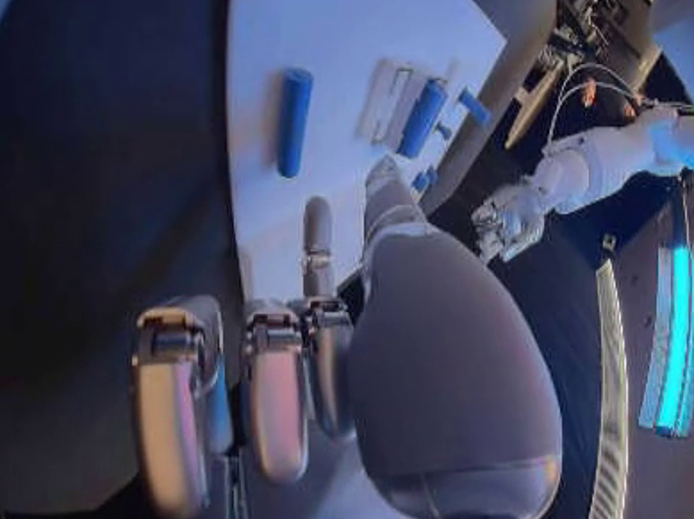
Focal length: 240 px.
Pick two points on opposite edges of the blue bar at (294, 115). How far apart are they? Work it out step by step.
Physical size ≈ 5.1 cm
Endpoints: (289, 177), (298, 71)
Size in the image = √((298 - 289)² + (177 - 71)²) = 106 px
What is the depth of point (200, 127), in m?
0.091
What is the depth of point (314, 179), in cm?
18.1
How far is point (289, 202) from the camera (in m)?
0.175
